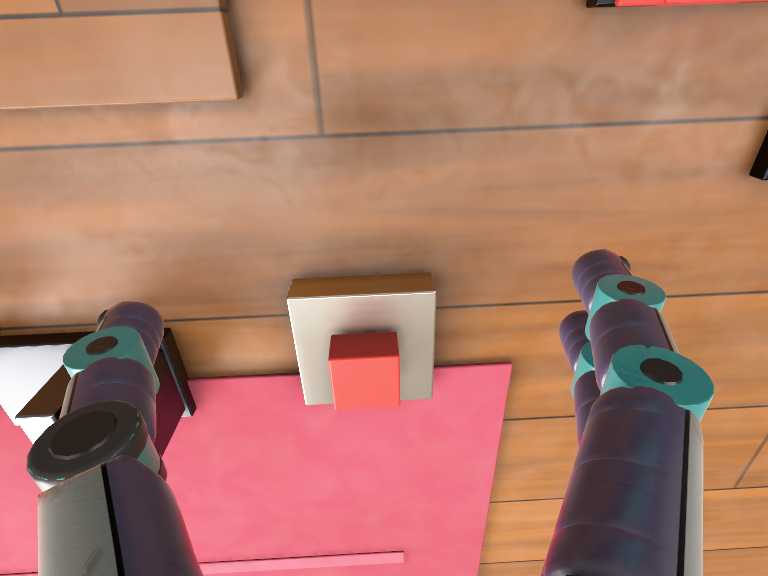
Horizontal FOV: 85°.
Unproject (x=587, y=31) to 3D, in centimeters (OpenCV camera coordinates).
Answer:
(12.2, -15.3, 25.0)

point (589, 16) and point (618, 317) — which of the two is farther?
point (589, 16)

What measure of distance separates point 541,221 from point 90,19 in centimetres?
30.4

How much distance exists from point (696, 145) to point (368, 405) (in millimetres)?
294

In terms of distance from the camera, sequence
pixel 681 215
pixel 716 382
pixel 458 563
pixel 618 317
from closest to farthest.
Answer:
pixel 618 317 < pixel 681 215 < pixel 716 382 < pixel 458 563

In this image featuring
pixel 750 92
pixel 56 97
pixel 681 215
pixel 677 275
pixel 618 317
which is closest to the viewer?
pixel 618 317

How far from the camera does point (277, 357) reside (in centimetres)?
36.9

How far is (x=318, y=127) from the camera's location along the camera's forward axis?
272mm

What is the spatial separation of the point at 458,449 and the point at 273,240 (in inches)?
11.17

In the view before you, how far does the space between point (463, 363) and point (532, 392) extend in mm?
81

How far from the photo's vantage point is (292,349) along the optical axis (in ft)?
1.198

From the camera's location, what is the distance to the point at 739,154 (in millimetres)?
292

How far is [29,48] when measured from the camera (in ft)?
0.758

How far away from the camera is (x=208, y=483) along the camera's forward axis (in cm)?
44.4

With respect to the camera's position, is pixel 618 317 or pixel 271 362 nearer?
pixel 618 317

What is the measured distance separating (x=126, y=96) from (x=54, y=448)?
0.243m

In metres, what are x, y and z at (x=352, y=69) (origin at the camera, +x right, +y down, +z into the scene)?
(-0.019, -0.133, 0.256)

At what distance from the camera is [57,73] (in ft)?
0.780

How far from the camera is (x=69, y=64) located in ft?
0.773

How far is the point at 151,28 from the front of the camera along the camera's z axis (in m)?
0.228

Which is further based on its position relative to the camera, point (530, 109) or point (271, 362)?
point (271, 362)

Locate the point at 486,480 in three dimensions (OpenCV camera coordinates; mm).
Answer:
(113, 212, 460)
